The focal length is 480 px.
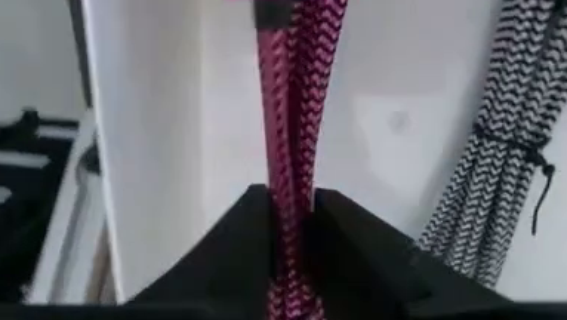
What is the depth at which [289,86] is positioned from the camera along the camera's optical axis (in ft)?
0.300

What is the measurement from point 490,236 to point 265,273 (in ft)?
0.324

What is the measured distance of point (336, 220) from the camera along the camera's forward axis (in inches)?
3.45

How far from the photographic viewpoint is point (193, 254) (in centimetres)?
7.2

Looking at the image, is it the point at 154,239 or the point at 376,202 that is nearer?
the point at 154,239

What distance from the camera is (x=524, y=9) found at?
0.391 ft

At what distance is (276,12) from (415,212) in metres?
0.097

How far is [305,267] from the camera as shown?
0.344ft

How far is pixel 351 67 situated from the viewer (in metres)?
0.137

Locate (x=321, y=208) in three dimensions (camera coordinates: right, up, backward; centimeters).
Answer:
(0.7, -0.9, -9.5)

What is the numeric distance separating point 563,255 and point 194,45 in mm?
132

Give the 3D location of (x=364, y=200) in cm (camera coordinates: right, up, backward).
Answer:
(2.6, -1.3, -15.7)

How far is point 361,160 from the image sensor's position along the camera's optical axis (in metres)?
0.151

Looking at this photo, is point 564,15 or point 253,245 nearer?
point 253,245

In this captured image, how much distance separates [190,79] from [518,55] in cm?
8.9

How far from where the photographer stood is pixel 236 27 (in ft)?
0.447

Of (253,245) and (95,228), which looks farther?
(95,228)
